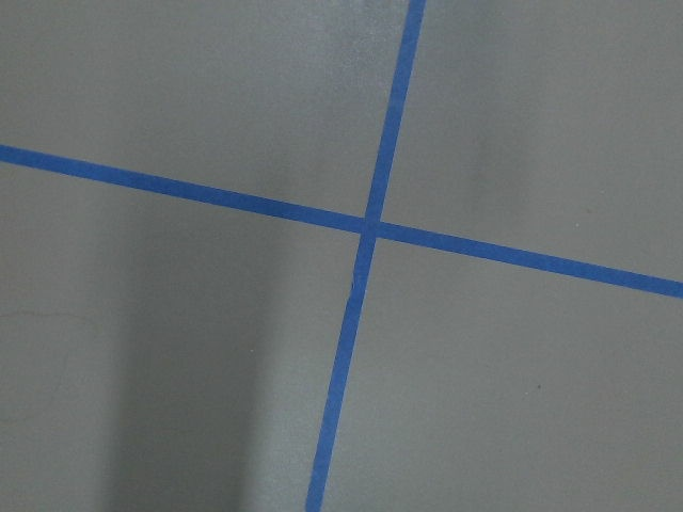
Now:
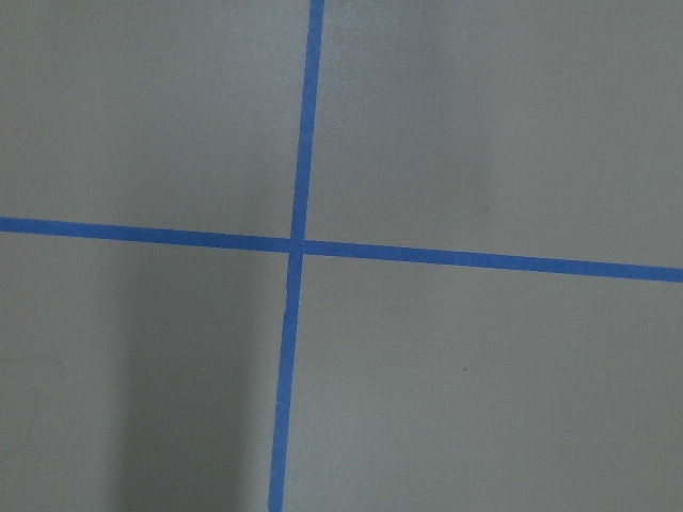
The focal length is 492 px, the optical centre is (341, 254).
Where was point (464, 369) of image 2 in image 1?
[537, 386]
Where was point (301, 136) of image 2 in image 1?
[390, 102]
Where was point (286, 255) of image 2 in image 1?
[358, 236]
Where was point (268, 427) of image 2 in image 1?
[315, 422]
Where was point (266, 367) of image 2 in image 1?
[320, 357]
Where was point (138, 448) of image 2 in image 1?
[171, 428]
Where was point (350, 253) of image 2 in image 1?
[429, 242]
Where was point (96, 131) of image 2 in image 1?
[159, 69]
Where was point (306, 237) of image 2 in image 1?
[383, 219]
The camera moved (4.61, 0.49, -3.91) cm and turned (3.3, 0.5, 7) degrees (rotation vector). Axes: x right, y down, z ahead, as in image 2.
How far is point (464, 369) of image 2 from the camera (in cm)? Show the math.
Same point in image 1: (537, 386)
Lens distortion: small
With the camera's turn undone = (537, 386) rotated by (-3.3, -0.5, -7) degrees = (552, 391)
Disparity in x = 552 - 464 = 88 px
Pixels from centre = 552 - 341 = 211 px
Depth = (focal length · move right - pixels from centre · move ahead) / disparity = (492 · 4.61 - 211 · (-3.91)) / 88 = (2268.12 - (-825.01)) / 88 = 3093.13 / 88 = 35.1 cm
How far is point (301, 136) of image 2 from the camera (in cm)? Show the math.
Same point in image 1: (390, 102)
Lens distortion: small
With the camera's turn undone = (390, 102) rotated by (-3.3, -0.5, -7) degrees = (368, 128)
Disparity in x = 368 - 301 = 67 px
Pixels from centre = 368 - 341 = 27 px
Depth = (focal length · move right - pixels from centre · move ahead) / disparity = (492 · 4.61 - 27 · (-3.91)) / 67 = (2268.12 - (-105.57)) / 67 = 2373.69 / 67 = 35.4 cm
